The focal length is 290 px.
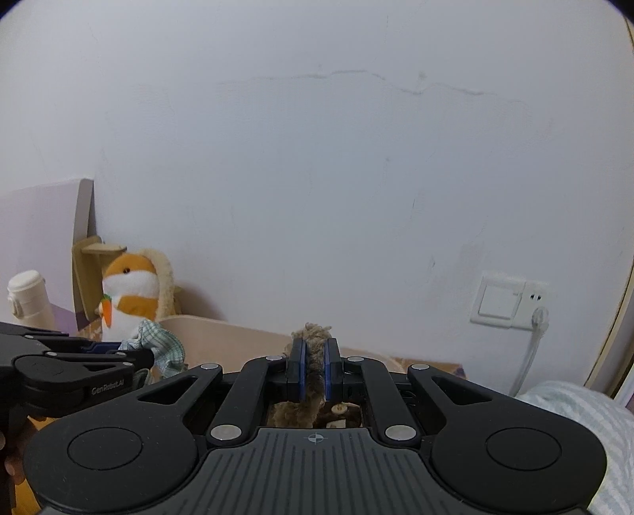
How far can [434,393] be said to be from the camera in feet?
0.236

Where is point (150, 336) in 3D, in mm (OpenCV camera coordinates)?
(-134, 48, 211)

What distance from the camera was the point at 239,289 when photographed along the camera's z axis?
516 millimetres

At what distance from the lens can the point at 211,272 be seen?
51.5 centimetres

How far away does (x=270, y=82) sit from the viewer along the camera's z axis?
15.18 inches

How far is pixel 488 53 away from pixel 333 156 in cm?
32.0

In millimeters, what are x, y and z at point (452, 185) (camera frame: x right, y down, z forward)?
(205, -137, 395)

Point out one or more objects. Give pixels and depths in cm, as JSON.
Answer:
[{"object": "fuzzy brown loop toy", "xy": [315, 363], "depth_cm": 11.6}, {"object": "cloth", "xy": [161, 349], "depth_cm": 21.2}]

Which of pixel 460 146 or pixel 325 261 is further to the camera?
pixel 325 261

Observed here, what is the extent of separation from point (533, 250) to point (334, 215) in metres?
0.344

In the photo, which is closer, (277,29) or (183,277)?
(277,29)

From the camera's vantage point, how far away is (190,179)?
1.516 ft

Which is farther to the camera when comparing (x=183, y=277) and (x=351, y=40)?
(x=183, y=277)

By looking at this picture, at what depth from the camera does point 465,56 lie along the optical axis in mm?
314

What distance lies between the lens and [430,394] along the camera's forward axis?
0.072 meters

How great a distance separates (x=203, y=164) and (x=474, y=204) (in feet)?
1.452

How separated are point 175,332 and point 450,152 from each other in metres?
0.458

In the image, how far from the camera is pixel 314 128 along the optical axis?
1.321ft
